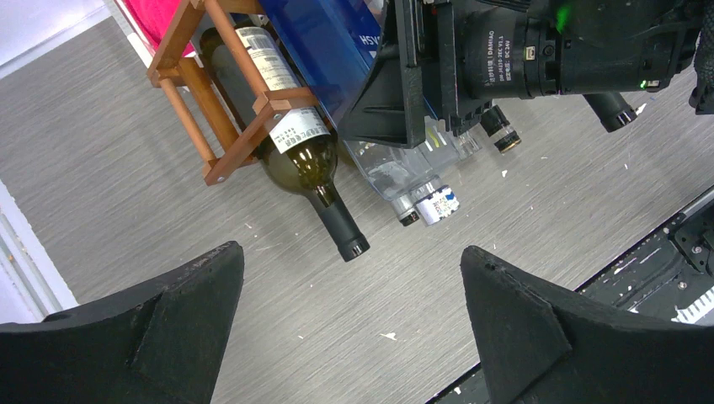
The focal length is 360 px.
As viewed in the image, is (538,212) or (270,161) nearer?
(270,161)

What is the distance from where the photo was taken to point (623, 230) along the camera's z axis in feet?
1.72

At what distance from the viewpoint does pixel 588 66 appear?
19.2 centimetres

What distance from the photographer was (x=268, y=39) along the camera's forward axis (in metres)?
0.35

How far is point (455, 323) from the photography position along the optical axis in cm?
50.1

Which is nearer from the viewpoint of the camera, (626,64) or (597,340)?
(597,340)

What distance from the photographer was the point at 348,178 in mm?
516

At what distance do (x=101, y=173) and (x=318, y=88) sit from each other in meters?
0.38

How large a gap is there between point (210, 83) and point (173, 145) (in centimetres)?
18.4

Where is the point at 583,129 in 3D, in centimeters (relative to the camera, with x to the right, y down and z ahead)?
(33.9, -11.2, 53.7)

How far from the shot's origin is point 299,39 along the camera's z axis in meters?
0.30

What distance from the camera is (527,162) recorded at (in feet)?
1.74

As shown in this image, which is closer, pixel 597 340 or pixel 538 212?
pixel 597 340

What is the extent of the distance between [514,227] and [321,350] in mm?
321

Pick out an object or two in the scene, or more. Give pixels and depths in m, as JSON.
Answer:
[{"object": "dark green wine bottle", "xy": [311, 168], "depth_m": 0.341}, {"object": "rack", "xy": [227, 126], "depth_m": 0.358}]

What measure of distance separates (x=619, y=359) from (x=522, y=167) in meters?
0.52

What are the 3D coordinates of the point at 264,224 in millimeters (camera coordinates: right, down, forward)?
(-127, 27, 505)

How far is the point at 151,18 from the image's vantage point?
1.523ft
